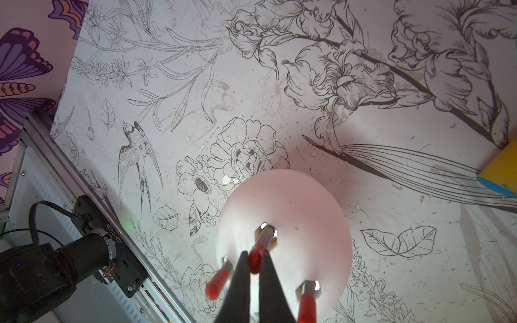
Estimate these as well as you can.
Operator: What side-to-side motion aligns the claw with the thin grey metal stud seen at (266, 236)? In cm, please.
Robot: About 0.7 cm to the right.
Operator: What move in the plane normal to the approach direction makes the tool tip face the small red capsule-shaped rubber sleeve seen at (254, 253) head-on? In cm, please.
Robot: Slide 0.0 cm to the left and 0.5 cm up.
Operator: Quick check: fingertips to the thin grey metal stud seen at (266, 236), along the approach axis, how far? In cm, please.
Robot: About 1.8 cm along the axis.
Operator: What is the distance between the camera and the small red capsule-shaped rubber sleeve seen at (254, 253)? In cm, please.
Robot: I'd say 9.4 cm.
